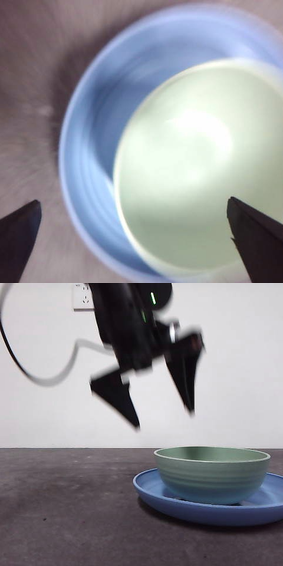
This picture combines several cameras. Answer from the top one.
end effector lateral offset to the plate at (84, 153) ... 38 millimeters left
measured fingertip distance to the bowl at (207, 165) ... 118 millimeters
forward distance from the gripper tips along the gripper's pointing direction to the plate at (84, 153) ... 73 millimeters
